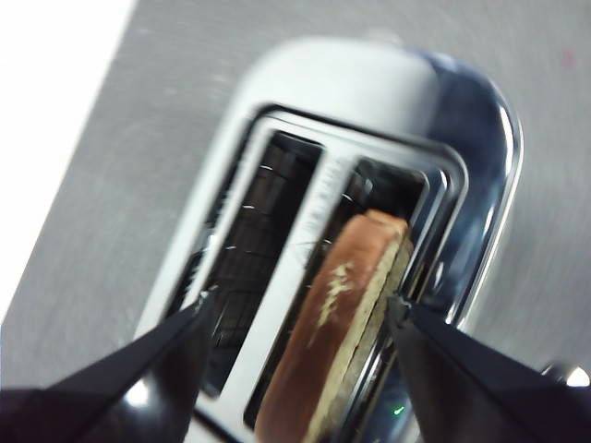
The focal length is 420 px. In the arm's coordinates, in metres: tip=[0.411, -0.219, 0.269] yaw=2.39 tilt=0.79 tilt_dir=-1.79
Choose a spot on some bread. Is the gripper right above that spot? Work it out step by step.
Bread: at (333, 336)
Where the gripper would land: (329, 311)
Error right in the image ~ 0.001 m
Error up in the image ~ -0.009 m
Image right, in the arm's axes = (cos(yaw), sin(yaw)) = (cos(2.39), sin(2.39)) = (-0.731, 0.683)
Image up, in the arm's axes = (-sin(yaw), cos(yaw)) = (-0.683, -0.731)
Move = error right * image right + error up * image up = 0.001 * (-0.731, 0.683) + (-0.009) * (-0.683, -0.731) = (0.005, 0.007) m
Goal = tip + move = (0.411, -0.219) + (0.005, 0.007) = (0.416, -0.212) m
Distance to move = sqrt(0.005**2 + 0.007**2) = 0.009 m
Lined up (within 0.02 m)? 0.009 < 0.02, so yes
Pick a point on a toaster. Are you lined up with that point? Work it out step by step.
Toaster: at (339, 128)
Where the gripper would land: (329, 311)
Error right in the image ~ -0.008 m (as if seen from straight overhead; perspective puts the point's pixel right of the landing spot)
Error up in the image ~ 0.095 m
Image right, in the arm's axes = (cos(yaw), sin(yaw)) = (cos(2.39), sin(2.39)) = (-0.731, 0.683)
Image up, in the arm's axes = (-sin(yaw), cos(yaw)) = (-0.683, -0.731)
Move = error right * image right + error up * image up = -0.008 * (-0.731, 0.683) + 0.095 * (-0.683, -0.731) = (-0.059, -0.075) m
Goal = tip + move = (0.411, -0.219) + (-0.059, -0.075) = (0.352, -0.294) m
Distance to move = sqrt((-0.059)**2 + (-0.075)**2) = 0.095 m
Lined up (within 0.02 m)? 0.095 >= 0.02, so no
